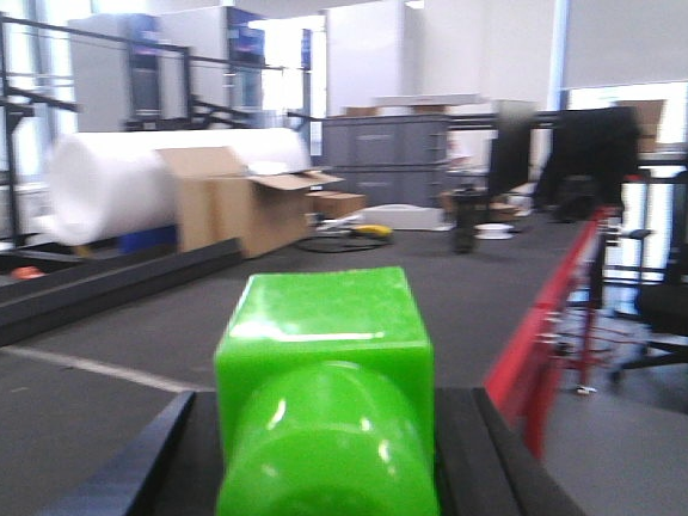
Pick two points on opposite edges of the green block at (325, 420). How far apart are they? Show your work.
Physical size ≈ 3.5 cm
Edge pixels: (220, 421), (434, 420)
Size in the image = √((434 − 220)² + (421 − 420)²) = 214 px
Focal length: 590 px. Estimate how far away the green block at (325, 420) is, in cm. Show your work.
Depth = focal length × physical size ÷ size in the image = 590 × 3.5 ÷ 214 = 9.6 cm
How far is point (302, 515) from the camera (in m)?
0.081
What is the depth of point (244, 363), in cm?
9.6
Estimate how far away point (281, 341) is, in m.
0.098
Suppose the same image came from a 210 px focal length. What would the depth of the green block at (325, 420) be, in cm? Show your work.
Depth = focal length × physical size ÷ size in the image = 210 × 3.5 ÷ 214 = 3.4 cm
